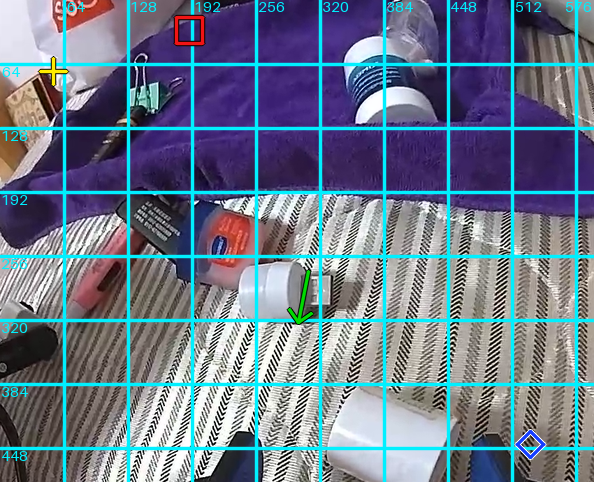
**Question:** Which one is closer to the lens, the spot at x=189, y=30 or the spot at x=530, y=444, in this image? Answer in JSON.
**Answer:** {"value": "spot at x=530, y=444"}

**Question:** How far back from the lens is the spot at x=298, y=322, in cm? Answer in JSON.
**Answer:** {"value_cm": 16.7}

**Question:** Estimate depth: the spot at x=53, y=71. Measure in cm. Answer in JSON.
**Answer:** {"value_cm": 47.4}

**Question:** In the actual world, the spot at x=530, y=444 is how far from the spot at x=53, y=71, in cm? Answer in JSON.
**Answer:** {"value_cm": 61.7}

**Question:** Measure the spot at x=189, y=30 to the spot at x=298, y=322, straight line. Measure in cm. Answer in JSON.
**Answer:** {"value_cm": 33.2}

